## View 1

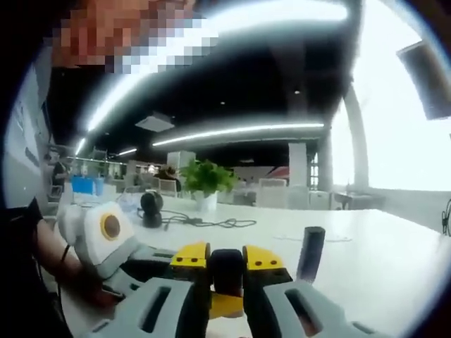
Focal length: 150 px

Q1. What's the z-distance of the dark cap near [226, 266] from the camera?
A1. 0.3ft

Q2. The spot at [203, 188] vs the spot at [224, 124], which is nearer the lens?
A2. the spot at [203, 188]

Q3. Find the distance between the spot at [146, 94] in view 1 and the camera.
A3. 7.9ft

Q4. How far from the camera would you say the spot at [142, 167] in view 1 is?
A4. 15.0ft

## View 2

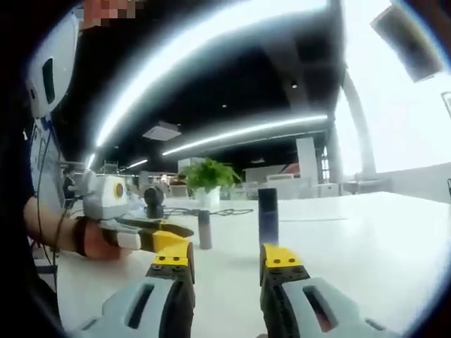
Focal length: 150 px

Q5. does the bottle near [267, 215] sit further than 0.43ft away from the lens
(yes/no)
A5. yes

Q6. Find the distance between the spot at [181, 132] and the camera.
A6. 13.1ft

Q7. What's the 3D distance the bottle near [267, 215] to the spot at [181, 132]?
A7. 14.0ft

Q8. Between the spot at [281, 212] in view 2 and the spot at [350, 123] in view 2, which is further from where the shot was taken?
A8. the spot at [350, 123] in view 2

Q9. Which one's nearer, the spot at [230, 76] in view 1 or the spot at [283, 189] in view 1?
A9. the spot at [283, 189] in view 1

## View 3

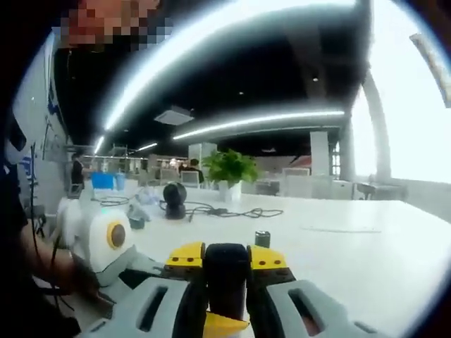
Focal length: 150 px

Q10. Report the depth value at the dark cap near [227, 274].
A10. 0.3ft

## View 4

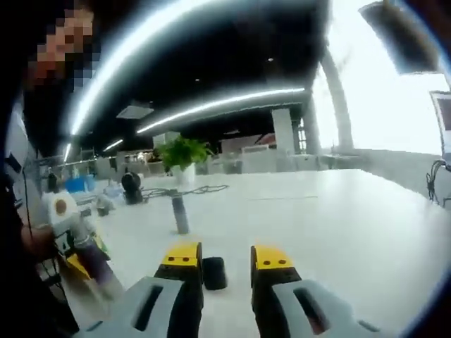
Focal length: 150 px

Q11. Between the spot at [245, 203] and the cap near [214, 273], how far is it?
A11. 1.1ft

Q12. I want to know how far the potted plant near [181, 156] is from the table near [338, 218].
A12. 2.8ft

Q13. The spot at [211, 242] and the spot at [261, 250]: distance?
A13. 0.7ft

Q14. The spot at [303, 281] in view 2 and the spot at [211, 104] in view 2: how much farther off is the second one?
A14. 9.6ft

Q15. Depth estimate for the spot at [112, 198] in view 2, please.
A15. 0.6ft

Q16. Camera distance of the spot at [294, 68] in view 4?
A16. 8.1ft

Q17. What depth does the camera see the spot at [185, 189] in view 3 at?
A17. 1.9ft

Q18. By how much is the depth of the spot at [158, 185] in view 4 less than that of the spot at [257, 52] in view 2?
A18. 2.2ft

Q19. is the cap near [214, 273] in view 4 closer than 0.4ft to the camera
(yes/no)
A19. no

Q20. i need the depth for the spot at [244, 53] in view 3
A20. 5.7ft

